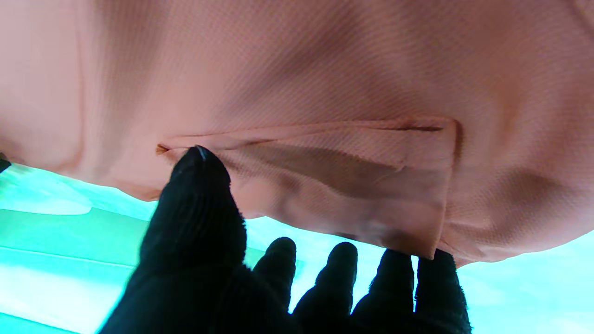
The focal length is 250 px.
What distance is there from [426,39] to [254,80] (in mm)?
57

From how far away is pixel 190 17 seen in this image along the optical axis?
0.08 meters

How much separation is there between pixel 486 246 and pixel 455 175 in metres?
0.04

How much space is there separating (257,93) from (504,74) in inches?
3.11

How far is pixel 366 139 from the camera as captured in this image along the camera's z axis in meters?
0.09

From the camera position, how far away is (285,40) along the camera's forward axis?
0.260 feet

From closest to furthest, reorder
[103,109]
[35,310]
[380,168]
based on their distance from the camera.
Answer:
[380,168]
[103,109]
[35,310]

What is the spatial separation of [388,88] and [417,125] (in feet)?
0.06

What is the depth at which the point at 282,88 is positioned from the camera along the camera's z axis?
0.09 meters

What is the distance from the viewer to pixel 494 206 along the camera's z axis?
0.10m

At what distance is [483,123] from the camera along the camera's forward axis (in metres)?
0.08

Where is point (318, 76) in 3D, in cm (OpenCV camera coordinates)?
(0.6, -3.2, 8.6)

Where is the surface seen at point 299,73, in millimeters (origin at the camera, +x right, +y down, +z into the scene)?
(-1, -34, 87)

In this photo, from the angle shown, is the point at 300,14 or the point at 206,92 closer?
the point at 300,14

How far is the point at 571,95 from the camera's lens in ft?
0.23

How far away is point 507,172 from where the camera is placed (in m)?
0.10

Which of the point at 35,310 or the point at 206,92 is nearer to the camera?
the point at 206,92

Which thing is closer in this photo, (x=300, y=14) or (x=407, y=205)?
(x=300, y=14)

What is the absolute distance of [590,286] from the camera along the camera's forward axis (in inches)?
5.73

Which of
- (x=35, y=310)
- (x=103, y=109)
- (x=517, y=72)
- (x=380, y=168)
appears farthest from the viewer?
(x=35, y=310)

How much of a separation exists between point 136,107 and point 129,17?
51 millimetres

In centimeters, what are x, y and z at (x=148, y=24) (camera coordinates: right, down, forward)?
(-5.4, -5.2, 8.9)

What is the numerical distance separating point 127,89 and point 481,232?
0.17m
